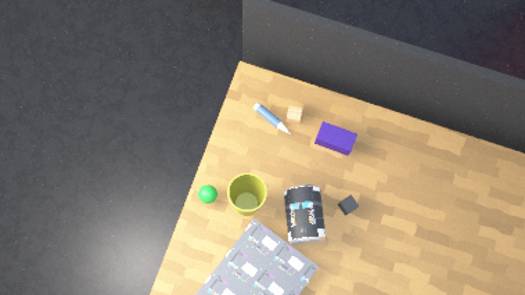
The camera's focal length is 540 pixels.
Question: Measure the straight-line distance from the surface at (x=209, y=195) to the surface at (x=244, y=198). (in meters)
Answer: 0.078 m

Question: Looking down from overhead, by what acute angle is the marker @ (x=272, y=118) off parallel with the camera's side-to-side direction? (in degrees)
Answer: 41°

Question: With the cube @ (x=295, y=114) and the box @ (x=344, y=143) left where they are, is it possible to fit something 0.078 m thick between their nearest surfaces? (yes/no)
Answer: No

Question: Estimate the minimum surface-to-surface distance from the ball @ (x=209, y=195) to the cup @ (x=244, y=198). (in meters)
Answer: 0.033 m

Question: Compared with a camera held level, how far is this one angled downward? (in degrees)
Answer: 73°

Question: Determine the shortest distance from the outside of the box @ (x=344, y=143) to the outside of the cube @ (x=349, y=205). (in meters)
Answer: 0.089 m

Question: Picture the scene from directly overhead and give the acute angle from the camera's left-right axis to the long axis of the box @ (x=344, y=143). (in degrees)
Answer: 21°

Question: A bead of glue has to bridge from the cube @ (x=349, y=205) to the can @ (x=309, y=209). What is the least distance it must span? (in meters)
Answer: 0.038 m

